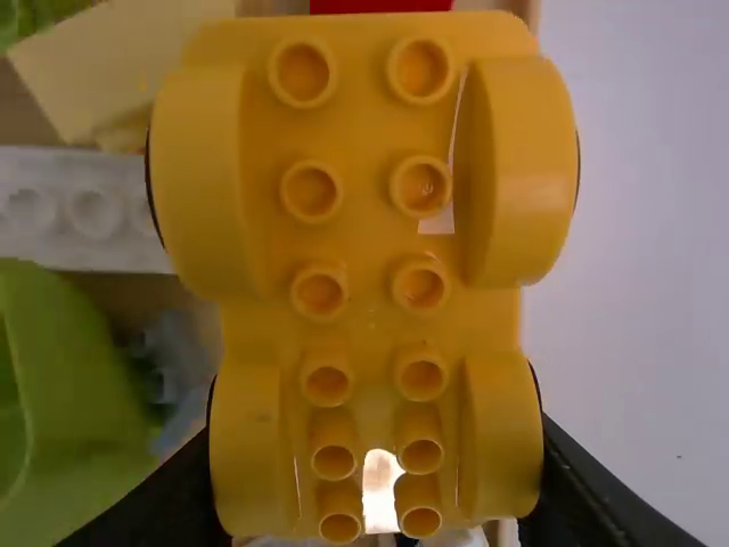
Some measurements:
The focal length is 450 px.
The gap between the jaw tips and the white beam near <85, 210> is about 95 mm.
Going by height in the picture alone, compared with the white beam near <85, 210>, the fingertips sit lower.
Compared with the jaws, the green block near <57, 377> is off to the left.
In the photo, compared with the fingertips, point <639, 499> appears lower.
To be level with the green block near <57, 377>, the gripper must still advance 9 mm.
